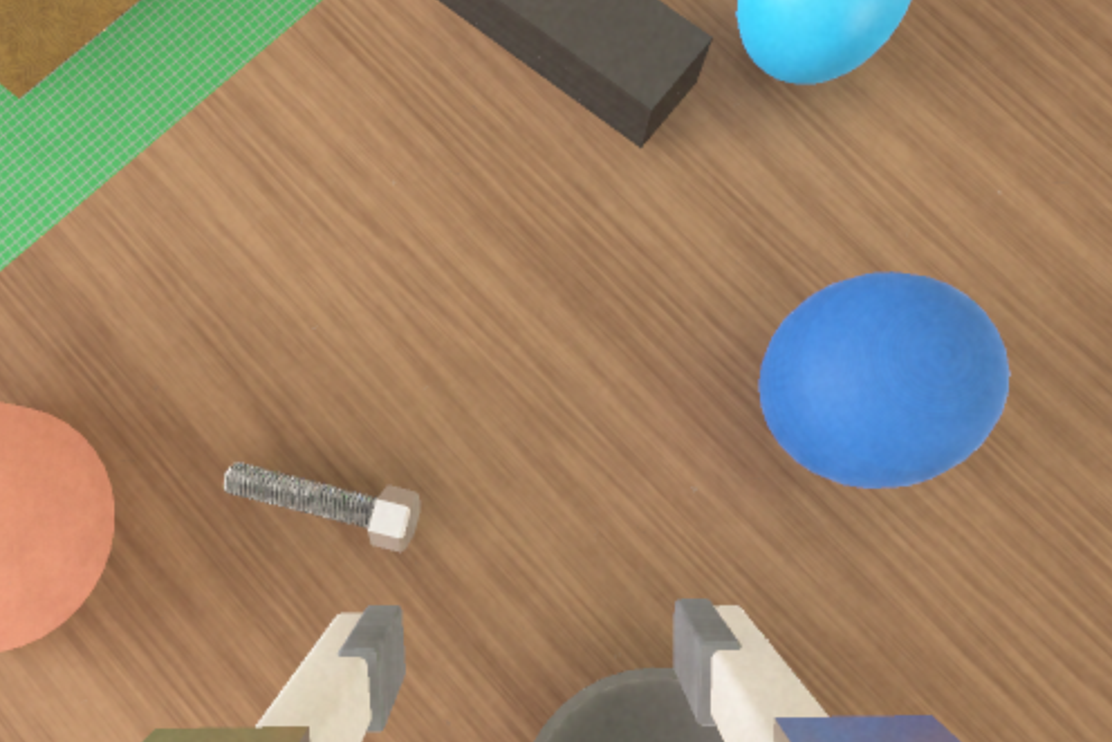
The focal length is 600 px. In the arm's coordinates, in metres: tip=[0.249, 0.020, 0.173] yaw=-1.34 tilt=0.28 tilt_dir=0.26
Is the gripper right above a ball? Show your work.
Ball: pixel (884, 379)
Going straight down, the gripper lands at: (539, 592)
Error right in the image: about 0.092 m
Error up in the image: about 0.060 m
Image right, in the arm's axes = (cos(yaw), sin(yaw)) = (cos(-1.34), sin(-1.34)) = (0.229, -0.973)
Image up, in the arm's axes = (-sin(yaw), cos(yaw)) = (0.973, 0.229)
Move = error right * image right + error up * image up = 0.092 * (0.229, -0.973) + 0.060 * (0.973, 0.229) = (0.079, -0.076) m
Target = tip + move = (0.249, 0.020) + (0.079, -0.076) = (0.328, -0.056) m
Length of the move = sqrt(0.079^2 + (-0.076)^2) = 0.110 m
Lined up (within 0.02 m)? 0.110 >= 0.02, so no
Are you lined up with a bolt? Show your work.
Bolt: pixel (326, 501)
Going straight down, the gripper lands at: (539, 592)
Error right in the image: about -0.072 m
Error up in the image: about 0.033 m
Image right, in the arm's axes = (cos(yaw), sin(yaw)) = (cos(-1.34), sin(-1.34)) = (0.229, -0.973)
Image up, in the arm's axes = (-sin(yaw), cos(yaw)) = (0.973, 0.229)
Move = error right * image right + error up * image up = -0.072 * (0.229, -0.973) + 0.033 * (0.973, 0.229) = (0.016, 0.078) m
Target = tip + move = (0.249, 0.020) + (0.016, 0.078) = (0.265, 0.098) m
Length of the move = sqrt(0.016^2 + 0.078^2) = 0.080 m
Lined up (within 0.02 m)? 0.080 >= 0.02, so no
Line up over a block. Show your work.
Block: pixel (563, 12)
Going straight down, the gripper lands at: (539, 592)
Error right in the image: about 0.014 m
Error up in the image: about 0.208 m
Image right, in the arm's axes = (cos(yaw), sin(yaw)) = (cos(-1.34), sin(-1.34)) = (0.229, -0.973)
Image up, in the arm's axes = (-sin(yaw), cos(yaw)) = (0.973, 0.229)
Move = error right * image right + error up * image up = 0.014 * (0.229, -0.973) + 0.208 * (0.973, 0.229) = (0.206, 0.034) m
Target = tip + move = (0.249, 0.020) + (0.206, 0.034) = (0.455, 0.054) m
Length of the move = sqrt(0.206^2 + 0.034^2) = 0.209 m
Lined up already (within 0.02 m)? 0.209 >= 0.02, so no
